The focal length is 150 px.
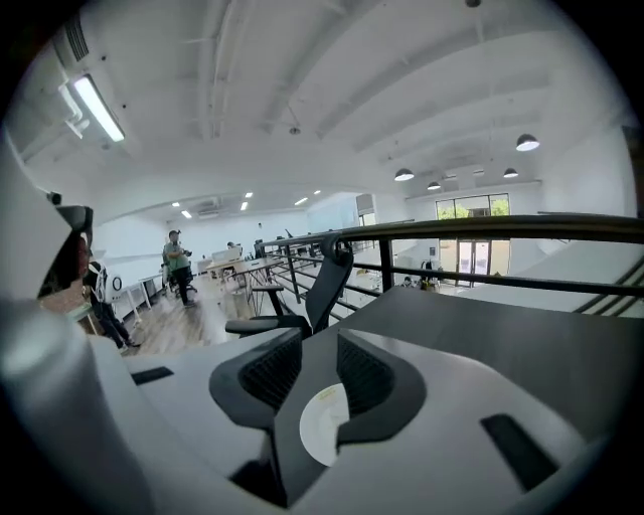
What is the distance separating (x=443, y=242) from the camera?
6.65 m

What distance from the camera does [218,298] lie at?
305.7 centimetres

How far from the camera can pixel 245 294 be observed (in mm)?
3168

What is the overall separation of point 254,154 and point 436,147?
562.1cm

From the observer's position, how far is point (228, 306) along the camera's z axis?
2596 mm

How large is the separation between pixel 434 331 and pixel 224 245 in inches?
312.51

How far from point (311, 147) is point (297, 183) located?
46.53 inches

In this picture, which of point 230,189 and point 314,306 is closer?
point 314,306

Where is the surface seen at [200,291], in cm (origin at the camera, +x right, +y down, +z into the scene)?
(-352.5, 100.4, 369.6)

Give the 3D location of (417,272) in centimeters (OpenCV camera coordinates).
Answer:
(46.4, 7.4, 66.5)

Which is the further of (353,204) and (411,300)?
(353,204)

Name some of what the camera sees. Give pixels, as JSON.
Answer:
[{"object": "plate", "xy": [320, 426]}]

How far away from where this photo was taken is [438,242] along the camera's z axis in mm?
6704

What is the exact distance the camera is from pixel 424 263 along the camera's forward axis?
7323mm

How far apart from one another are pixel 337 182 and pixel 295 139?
1706 millimetres

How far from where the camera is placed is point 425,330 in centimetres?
33.7

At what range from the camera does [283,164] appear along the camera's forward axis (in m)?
3.36

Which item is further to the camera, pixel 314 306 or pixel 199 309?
pixel 199 309
